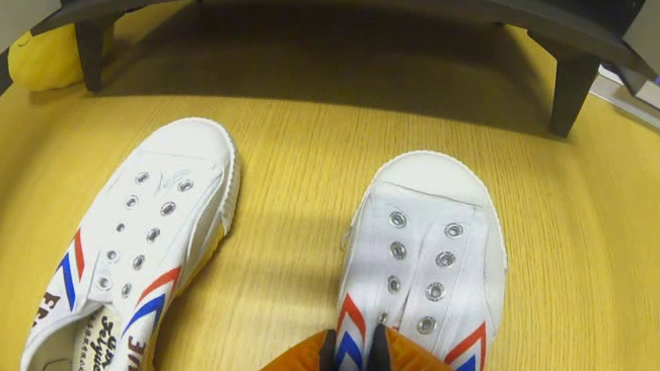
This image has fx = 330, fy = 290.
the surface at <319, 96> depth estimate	25 centimetres
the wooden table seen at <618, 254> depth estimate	17 centimetres
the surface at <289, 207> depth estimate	19 centimetres
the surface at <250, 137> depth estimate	23 centimetres
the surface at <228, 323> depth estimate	15 centimetres
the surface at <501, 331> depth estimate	15 centimetres
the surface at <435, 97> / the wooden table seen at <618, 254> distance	22 centimetres
